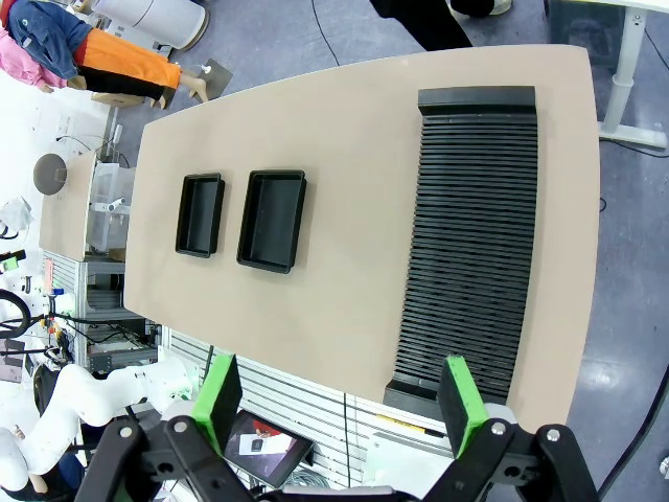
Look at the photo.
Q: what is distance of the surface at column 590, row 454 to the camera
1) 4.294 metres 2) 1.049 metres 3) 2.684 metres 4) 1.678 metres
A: 2
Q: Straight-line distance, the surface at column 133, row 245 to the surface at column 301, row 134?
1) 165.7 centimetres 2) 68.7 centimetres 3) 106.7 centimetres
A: 2
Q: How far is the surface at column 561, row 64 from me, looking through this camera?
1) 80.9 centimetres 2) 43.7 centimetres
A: 2
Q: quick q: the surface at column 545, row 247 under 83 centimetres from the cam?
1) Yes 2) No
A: 1
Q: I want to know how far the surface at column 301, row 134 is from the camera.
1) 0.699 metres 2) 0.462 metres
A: 1
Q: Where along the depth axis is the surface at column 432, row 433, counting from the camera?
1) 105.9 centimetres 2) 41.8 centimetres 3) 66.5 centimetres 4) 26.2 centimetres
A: 3
